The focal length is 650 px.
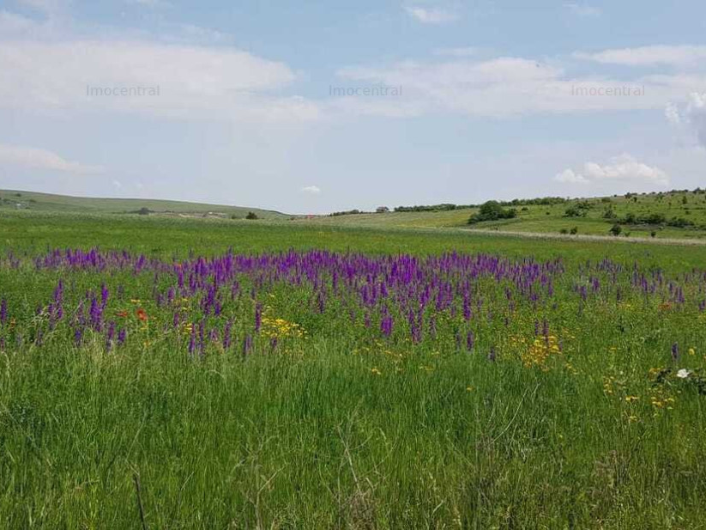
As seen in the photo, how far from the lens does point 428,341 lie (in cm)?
787

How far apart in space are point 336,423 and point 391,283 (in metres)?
8.69

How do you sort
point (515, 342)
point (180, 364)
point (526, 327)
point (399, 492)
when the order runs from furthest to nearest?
point (526, 327)
point (515, 342)
point (180, 364)
point (399, 492)

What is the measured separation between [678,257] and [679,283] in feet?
54.0

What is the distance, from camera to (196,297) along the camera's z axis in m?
9.95

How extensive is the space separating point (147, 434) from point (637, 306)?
1096cm

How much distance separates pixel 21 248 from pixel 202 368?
17.7 meters

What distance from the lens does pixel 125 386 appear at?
474 centimetres

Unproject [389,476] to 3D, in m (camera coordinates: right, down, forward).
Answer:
(0.20, 1.18, 3.69)

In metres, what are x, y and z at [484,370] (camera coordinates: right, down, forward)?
(1.21, 0.98, 6.20)

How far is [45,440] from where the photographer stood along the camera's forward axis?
3.79 m

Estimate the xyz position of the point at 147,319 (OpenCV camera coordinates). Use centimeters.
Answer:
(-239, 64, 741)

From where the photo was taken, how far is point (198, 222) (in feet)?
212

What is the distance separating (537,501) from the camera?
3.50 meters

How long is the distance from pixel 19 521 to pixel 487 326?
7.21 metres

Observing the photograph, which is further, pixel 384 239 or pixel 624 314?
pixel 384 239

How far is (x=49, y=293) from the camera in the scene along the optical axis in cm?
995

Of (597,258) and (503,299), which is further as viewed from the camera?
(597,258)

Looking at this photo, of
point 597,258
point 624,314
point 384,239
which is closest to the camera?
point 624,314

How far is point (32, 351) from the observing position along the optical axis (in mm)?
5661

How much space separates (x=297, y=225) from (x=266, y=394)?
2422 inches

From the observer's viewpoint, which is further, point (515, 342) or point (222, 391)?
point (515, 342)

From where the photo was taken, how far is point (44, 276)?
11.8 metres
